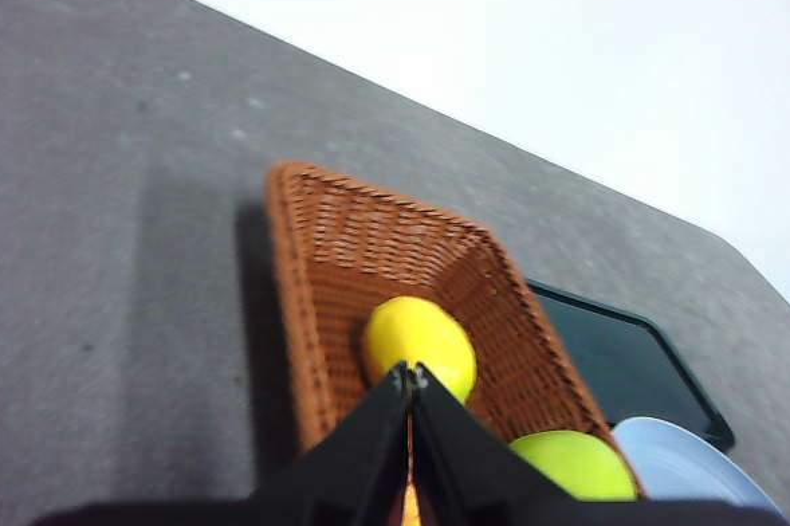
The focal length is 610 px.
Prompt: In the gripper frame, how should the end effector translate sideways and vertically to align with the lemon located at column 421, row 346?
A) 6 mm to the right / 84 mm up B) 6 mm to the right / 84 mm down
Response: B) 6 mm to the right / 84 mm down

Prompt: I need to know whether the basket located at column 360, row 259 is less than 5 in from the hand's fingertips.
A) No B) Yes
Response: A) No

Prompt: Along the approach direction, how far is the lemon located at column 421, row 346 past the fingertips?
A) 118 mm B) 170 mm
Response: B) 170 mm

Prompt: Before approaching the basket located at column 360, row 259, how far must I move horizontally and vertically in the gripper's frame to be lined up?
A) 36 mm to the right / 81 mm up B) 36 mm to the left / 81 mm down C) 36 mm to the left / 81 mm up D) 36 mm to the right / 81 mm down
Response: B) 36 mm to the left / 81 mm down

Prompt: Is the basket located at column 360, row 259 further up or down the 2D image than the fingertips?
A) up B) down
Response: A) up

